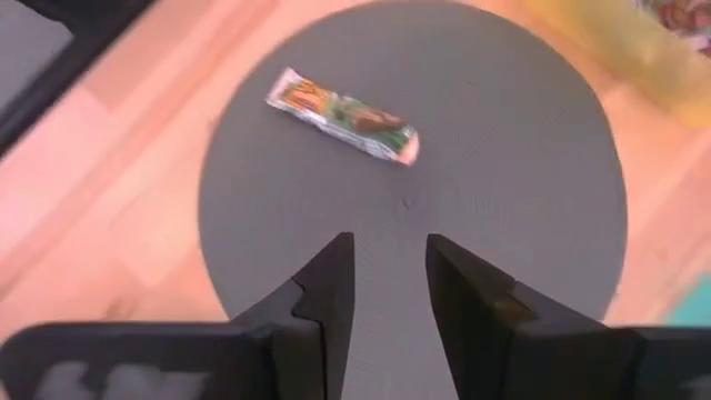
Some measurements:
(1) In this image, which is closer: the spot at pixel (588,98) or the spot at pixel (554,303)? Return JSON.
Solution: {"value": "spot at pixel (554,303)"}
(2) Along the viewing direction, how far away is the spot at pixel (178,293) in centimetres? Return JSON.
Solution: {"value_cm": 31.5}
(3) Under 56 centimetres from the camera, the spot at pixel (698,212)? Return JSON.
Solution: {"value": true}
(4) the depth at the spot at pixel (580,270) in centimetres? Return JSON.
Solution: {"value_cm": 30.4}
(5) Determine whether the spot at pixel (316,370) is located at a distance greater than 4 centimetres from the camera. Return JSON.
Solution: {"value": true}
